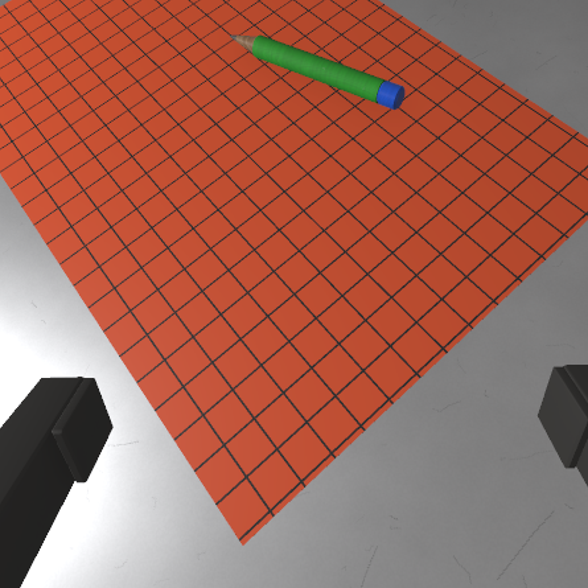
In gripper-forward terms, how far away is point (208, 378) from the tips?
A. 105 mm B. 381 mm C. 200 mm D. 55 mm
D. 55 mm
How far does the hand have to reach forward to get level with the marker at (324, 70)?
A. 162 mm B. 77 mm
A. 162 mm
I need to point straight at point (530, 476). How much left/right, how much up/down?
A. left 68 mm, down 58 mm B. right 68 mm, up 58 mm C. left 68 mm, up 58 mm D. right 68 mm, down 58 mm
D. right 68 mm, down 58 mm
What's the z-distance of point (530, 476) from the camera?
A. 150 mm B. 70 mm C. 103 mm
A. 150 mm
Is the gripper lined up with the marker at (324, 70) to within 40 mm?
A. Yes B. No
B. No
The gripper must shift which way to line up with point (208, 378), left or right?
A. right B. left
B. left
